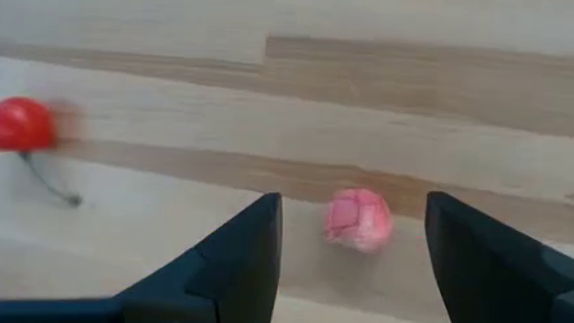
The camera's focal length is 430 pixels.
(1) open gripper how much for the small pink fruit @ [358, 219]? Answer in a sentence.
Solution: I'd estimate 0.028 meters.
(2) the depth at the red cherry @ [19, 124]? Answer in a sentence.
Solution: The red cherry @ [19, 124] sits about 0.194 meters away.
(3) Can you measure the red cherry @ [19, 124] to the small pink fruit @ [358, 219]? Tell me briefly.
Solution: About 0.159 meters apart.
